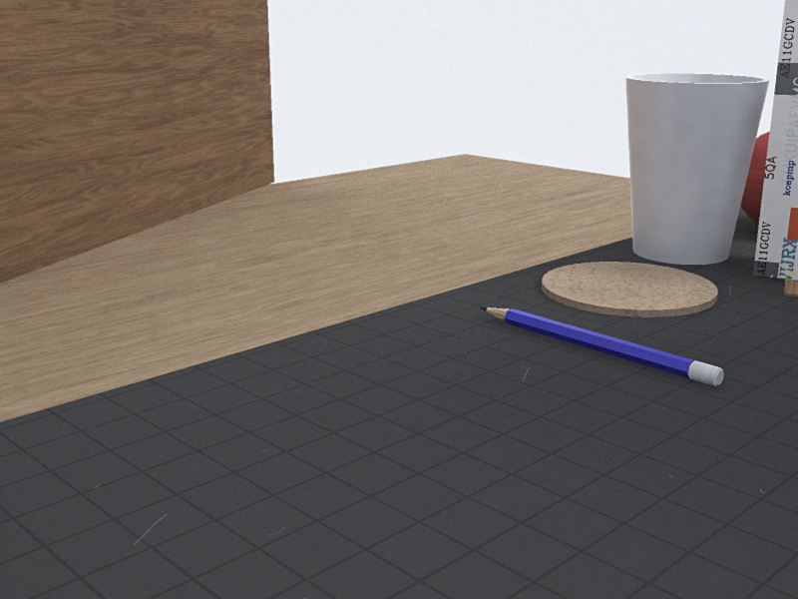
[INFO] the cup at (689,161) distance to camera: 57 cm
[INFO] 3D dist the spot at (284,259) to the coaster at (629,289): 361 cm
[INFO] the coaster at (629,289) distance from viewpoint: 53 cm
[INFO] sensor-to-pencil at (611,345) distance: 44 cm
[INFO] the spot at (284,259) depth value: 409 cm
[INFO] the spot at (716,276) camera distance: 57 cm
